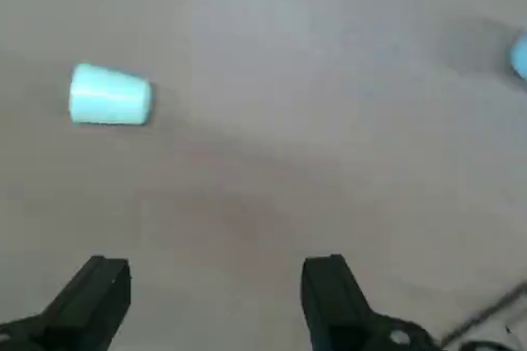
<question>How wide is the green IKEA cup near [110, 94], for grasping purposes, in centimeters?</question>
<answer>6.8 cm.</answer>
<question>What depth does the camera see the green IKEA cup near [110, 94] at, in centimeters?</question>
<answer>48.2 cm.</answer>
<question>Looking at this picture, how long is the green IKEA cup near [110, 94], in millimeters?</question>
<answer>97 mm.</answer>
